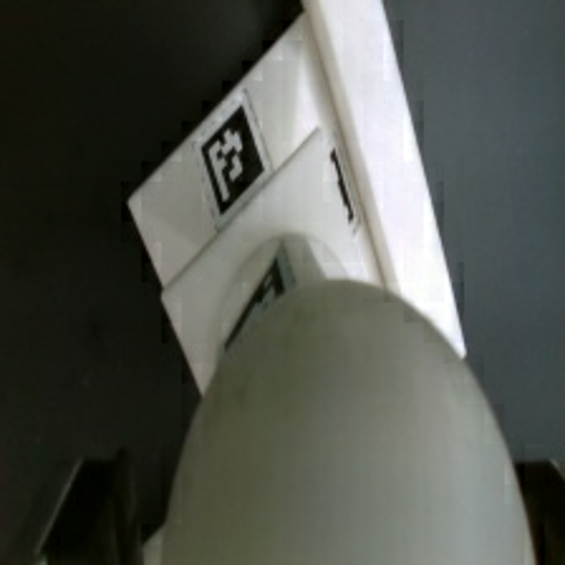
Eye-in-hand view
| estimated 3D distance, the spot at pixel (87, 493) to the spot at pixel (301, 324) | 4.5 centimeters |
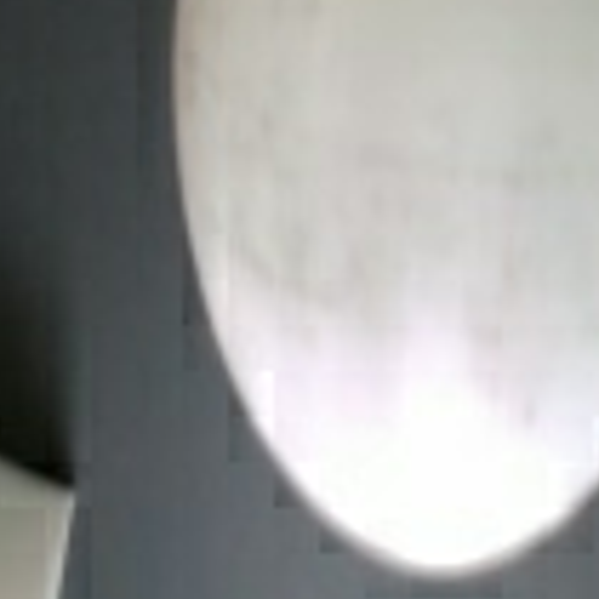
| estimated 3D distance, the spot at pixel (88, 413) to the spot at pixel (419, 8) | 9.5 centimeters |
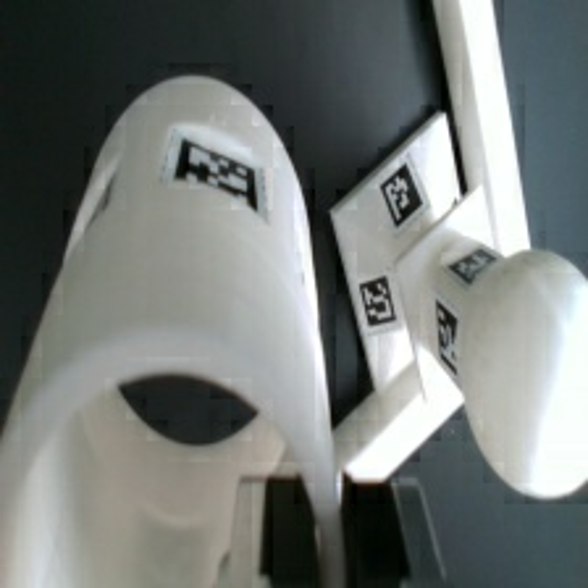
| estimated 3D distance, the spot at pixel (421, 161) to the spot at pixel (35, 284) | 24.5 centimeters |
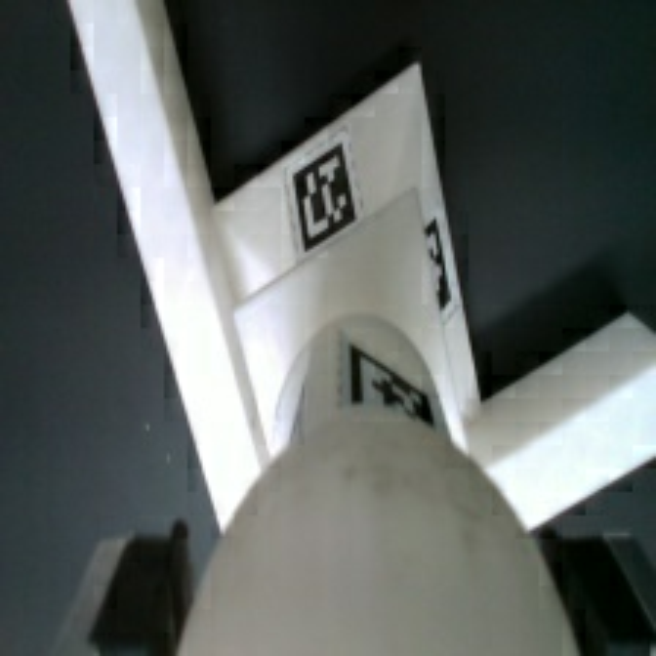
| estimated 3D distance, the spot at pixel (399, 320) to the spot at pixel (112, 203) | 12.8 centimeters |
